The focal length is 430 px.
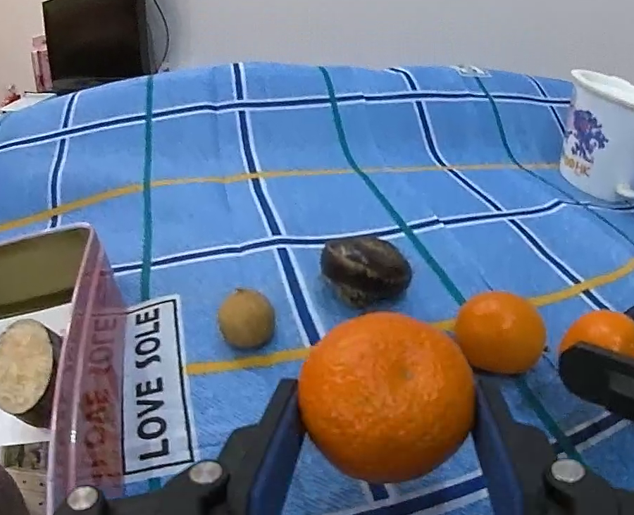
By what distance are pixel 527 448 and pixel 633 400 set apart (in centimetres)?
4.7

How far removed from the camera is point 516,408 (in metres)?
0.155

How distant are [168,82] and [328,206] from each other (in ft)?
0.634

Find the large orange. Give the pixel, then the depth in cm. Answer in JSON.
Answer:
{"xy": [389, 394], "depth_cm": 9.4}

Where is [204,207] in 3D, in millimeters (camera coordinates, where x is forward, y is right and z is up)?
(271, -73, 32)

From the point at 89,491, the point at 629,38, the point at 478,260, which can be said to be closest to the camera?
the point at 89,491

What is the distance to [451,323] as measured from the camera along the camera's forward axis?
195 mm

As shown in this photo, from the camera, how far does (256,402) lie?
16.3 cm

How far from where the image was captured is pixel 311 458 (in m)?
0.142

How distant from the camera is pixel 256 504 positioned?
7.2 centimetres

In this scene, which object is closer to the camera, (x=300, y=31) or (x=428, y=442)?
(x=428, y=442)

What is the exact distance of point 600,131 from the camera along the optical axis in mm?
278

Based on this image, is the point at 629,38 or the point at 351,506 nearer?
the point at 351,506

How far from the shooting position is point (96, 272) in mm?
169

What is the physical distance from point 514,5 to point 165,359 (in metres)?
1.233

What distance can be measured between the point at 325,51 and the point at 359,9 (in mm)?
183

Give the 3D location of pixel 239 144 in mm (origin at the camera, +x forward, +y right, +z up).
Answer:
(323, -62, 87)

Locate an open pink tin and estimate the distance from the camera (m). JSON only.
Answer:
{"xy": [101, 363], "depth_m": 0.152}

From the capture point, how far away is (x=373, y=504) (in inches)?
4.99

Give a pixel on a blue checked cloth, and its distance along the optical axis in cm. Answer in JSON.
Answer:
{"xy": [330, 165], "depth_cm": 31.8}
